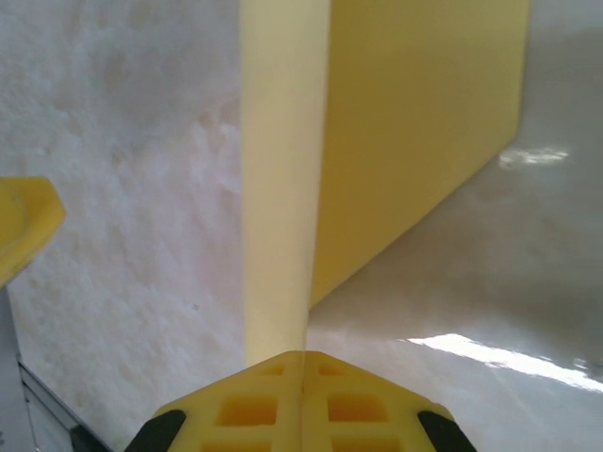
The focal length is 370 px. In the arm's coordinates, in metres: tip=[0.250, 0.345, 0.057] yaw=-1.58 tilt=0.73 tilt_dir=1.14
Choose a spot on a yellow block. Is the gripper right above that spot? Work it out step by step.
Yellow block: pixel (424, 89)
Where the gripper would land: (388, 313)
Error right in the picture: about 0.010 m
Error up in the picture: about 0.072 m
Picture right, in the arm's axes = (cos(yaw), sin(yaw)) = (cos(-1.58), sin(-1.58)) = (-0.009, -1.000)
Picture up, in the arm's axes = (-sin(yaw), cos(yaw)) = (1.000, -0.009)
Move = error right * picture right + error up * picture up = 0.010 * (-0.009, -1.000) + 0.072 * (1.000, -0.009) = (0.072, -0.011) m
Goal = tip + move = (0.250, 0.345) + (0.072, -0.011) = (0.322, 0.334) m
Distance to move = sqrt(0.072^2 + (-0.011)^2) = 0.073 m
Lined up (within 0.02 m)? 0.073 >= 0.02, so no
